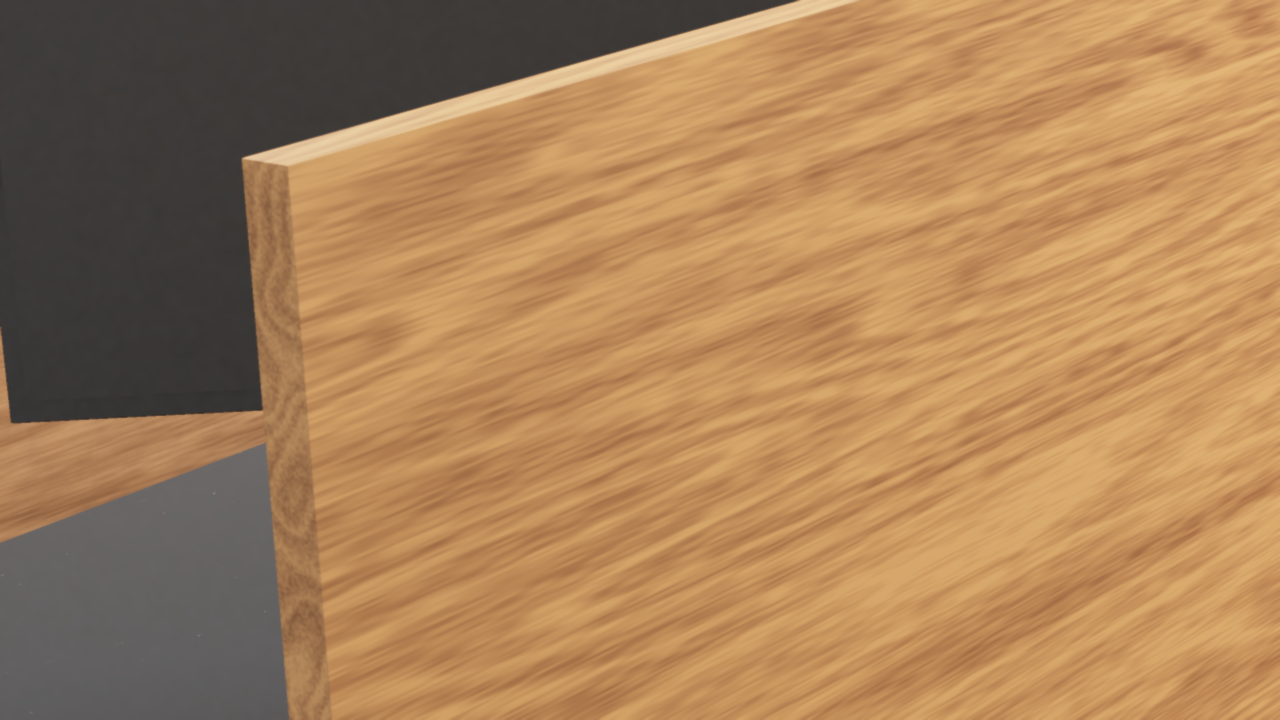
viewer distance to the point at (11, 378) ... 5.1 feet
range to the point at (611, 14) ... 4.9 feet
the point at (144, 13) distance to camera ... 4.9 feet
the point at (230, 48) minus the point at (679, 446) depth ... 1.3 feet
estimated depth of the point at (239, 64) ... 4.9 feet
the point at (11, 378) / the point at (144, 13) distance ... 0.6 feet
